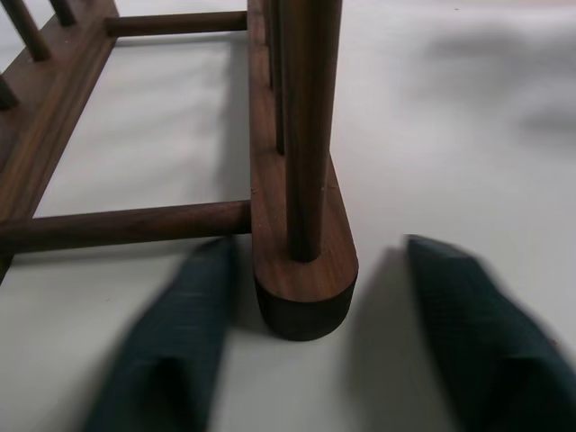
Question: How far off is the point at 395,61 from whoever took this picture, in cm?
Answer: 18.4

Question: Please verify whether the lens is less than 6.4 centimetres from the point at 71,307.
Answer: No.

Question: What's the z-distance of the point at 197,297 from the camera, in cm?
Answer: 7.6

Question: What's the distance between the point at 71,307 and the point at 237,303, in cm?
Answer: 4.4

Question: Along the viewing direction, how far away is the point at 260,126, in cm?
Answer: 12.1

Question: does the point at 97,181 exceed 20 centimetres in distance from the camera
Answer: No.

